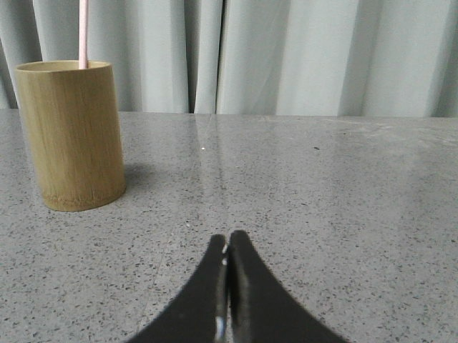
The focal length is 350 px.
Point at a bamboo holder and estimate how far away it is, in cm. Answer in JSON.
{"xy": [67, 101], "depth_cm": 29.0}
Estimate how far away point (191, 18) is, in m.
0.643
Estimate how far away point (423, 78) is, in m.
0.650
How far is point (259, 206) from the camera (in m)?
0.343
